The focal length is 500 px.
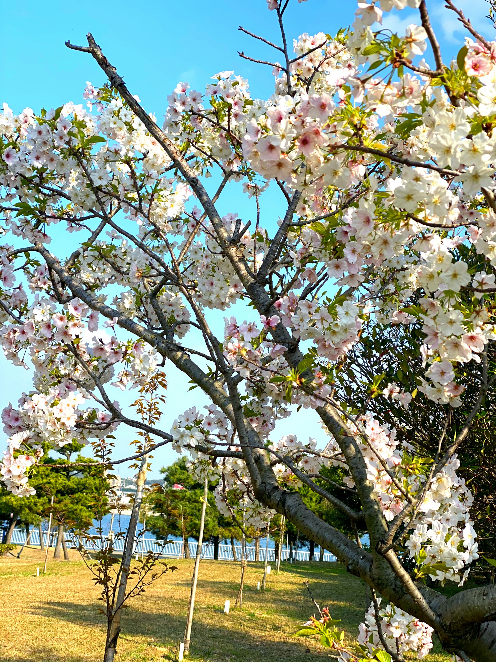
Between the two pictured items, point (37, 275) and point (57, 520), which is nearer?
point (37, 275)

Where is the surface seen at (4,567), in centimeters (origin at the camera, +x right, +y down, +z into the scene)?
(-764, 741, 1565)

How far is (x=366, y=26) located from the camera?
1.10m

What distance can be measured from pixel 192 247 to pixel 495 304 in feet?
6.68

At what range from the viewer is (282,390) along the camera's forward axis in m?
2.21

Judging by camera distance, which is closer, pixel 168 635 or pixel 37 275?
pixel 37 275

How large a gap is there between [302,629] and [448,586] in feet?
46.7

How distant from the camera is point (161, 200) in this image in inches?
124

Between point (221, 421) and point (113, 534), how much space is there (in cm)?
354

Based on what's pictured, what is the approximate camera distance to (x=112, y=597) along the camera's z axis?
4945 millimetres

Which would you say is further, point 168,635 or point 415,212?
point 168,635

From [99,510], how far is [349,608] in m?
9.00

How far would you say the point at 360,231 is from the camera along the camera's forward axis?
1.45 m

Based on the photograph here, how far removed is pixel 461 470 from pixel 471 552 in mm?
3557

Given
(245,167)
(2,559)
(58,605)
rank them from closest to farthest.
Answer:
(245,167) < (58,605) < (2,559)

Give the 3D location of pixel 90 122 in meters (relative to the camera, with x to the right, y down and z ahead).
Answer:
(-1.03, -1.36, 3.25)

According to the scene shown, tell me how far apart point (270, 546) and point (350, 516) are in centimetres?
5853

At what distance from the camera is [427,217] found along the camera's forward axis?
1.31 meters

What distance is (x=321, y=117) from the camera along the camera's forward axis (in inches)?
49.1

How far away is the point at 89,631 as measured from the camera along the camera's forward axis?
27.2ft

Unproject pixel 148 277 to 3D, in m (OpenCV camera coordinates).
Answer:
(-0.61, -0.33, 3.09)

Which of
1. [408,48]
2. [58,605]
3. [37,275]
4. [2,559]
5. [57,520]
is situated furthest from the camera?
[2,559]

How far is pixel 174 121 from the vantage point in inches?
108
